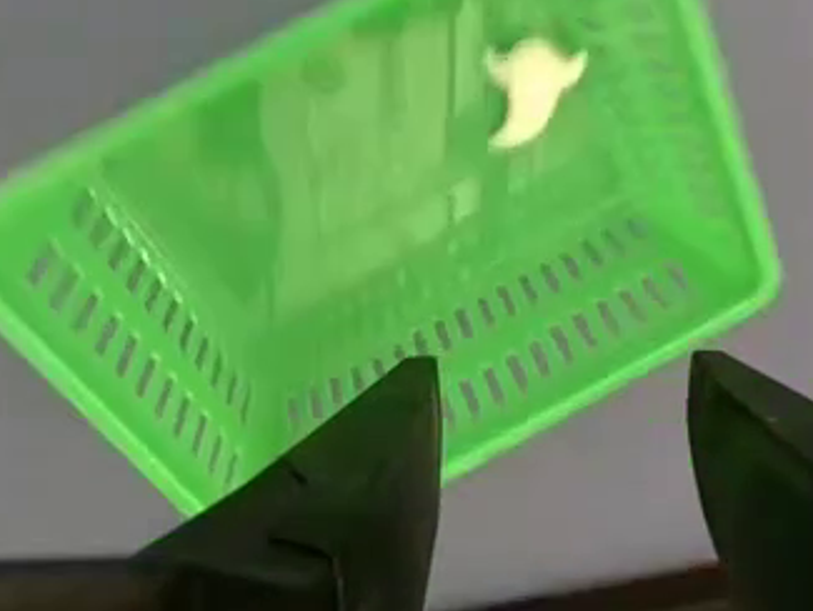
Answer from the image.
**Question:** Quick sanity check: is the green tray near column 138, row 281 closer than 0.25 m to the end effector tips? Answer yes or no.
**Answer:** Yes.

